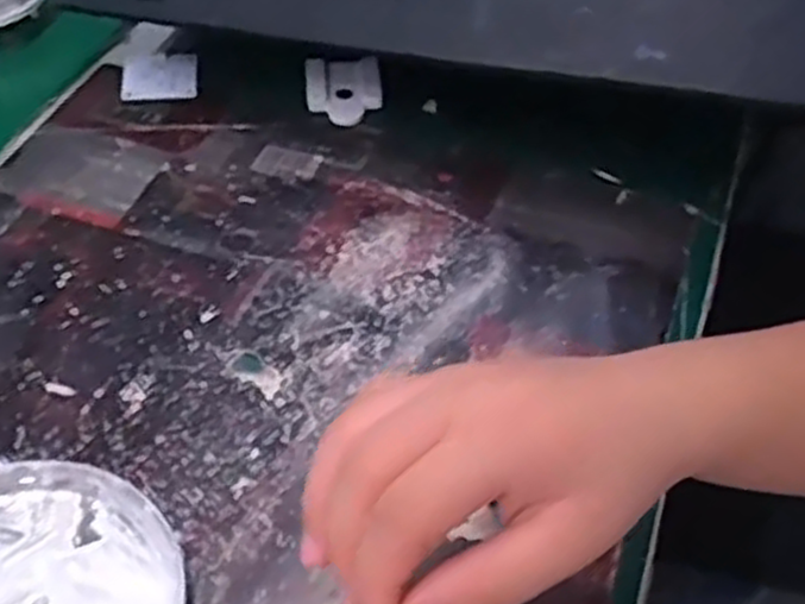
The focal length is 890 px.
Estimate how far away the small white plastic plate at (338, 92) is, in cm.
54.0
